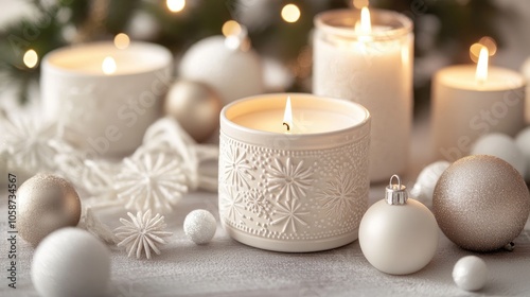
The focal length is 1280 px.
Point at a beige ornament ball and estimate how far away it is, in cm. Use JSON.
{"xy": [46, 207], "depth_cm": 72.2}
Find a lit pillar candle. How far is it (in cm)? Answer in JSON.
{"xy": [370, 77], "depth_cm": 83.2}
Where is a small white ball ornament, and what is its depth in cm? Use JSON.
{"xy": [399, 232], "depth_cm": 69.4}
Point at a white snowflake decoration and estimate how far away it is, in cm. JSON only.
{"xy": [151, 182], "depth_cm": 79.6}
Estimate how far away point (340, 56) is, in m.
0.835
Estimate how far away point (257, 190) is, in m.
0.722
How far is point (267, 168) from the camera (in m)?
0.715
